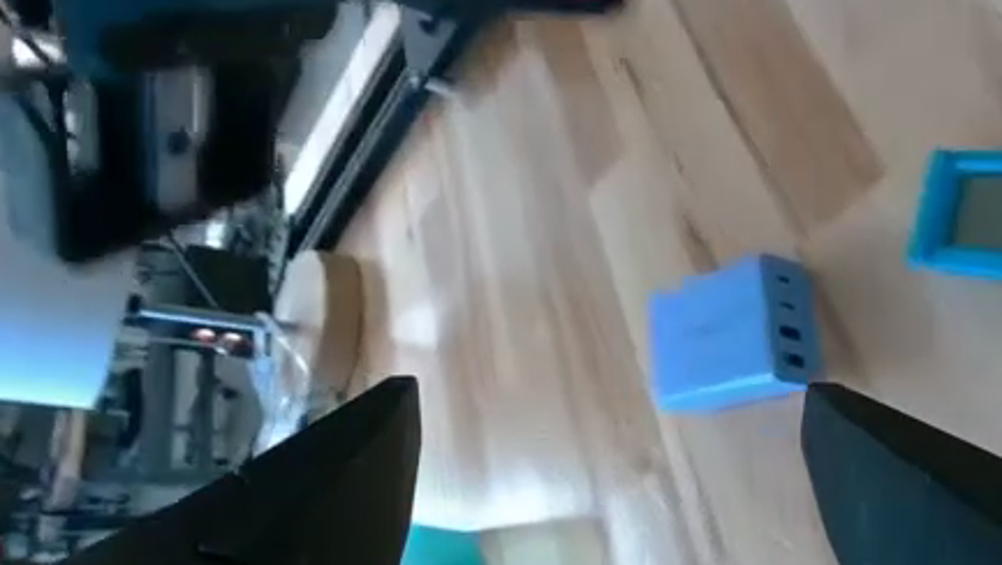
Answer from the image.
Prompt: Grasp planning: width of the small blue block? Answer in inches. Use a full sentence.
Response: The true width of the small blue block is 2.3 inches.

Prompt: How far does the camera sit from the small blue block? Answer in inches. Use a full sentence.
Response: By my estimate, the small blue block is 10.0 inches from the camera.

